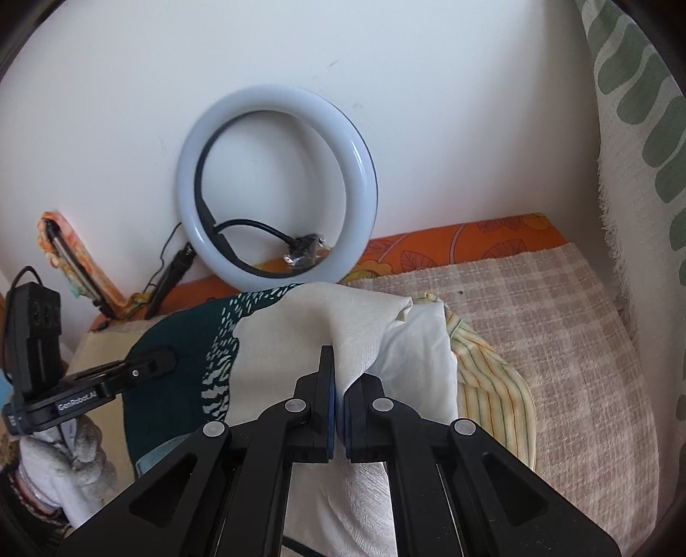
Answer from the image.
distance from camera to the checked bed cover located at (558, 334)? Roughly is fine. Tell me briefly. The camera is 17 centimeters from the checked bed cover located at (558, 334).
Compute the depth of the yellow striped cloth located at (489, 381) in camera coordinates. Roughly is fine. Tell me briefly. Roughly 16 centimeters from the viewpoint.
Estimate how far from the lens the white folded cloth located at (420, 351) is. Roughly is fine. Tell me briefly. 16 centimeters.
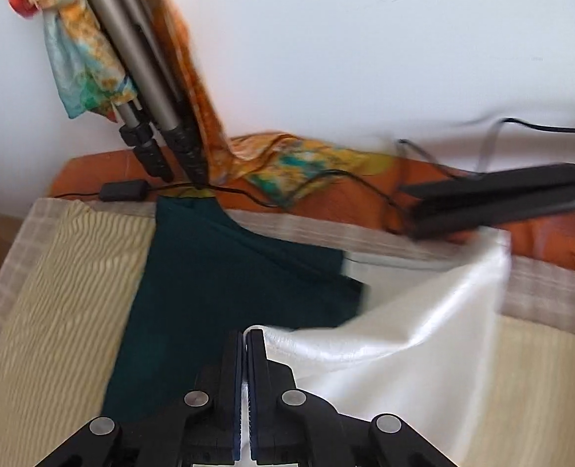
distance from camera to the white garment located at (388, 366)? Roughly is fine. Tell me briefly. The camera is 16 centimeters from the white garment located at (388, 366).
Compute the depth of the green garment located at (210, 287) in camera coordinates. Roughly is fine. Tell me briefly. Roughly 20 centimeters from the viewpoint.
Estimate how far from the lens the spot at (72, 75) is. Roughly is fine. Tell me briefly. 15 centimeters.
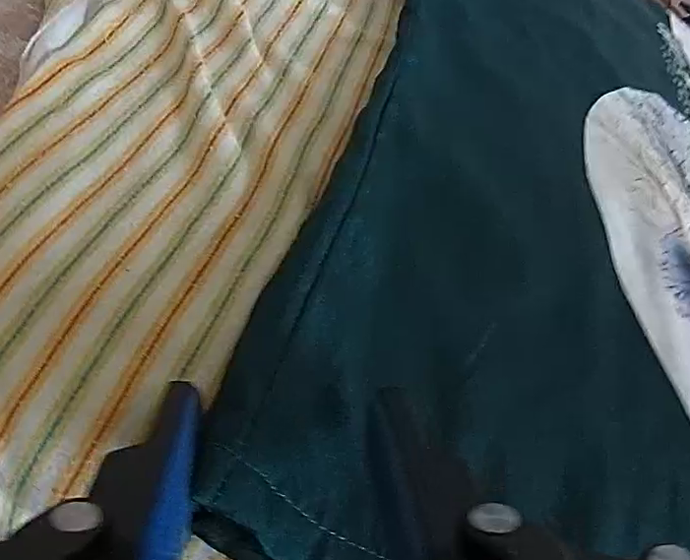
distance from camera to the spot at (614, 233)? Roughly is fine. Tell me briefly. The camera is 21 centimeters from the spot at (614, 233).
Compute the depth of the shirt located at (475, 219) in camera coordinates. Roughly is fine. Tell me briefly. Roughly 18 centimeters from the viewpoint.
Estimate how far from the lens the spot at (646, 214) is. Roughly is fine. Tell me briefly. 23 centimeters.
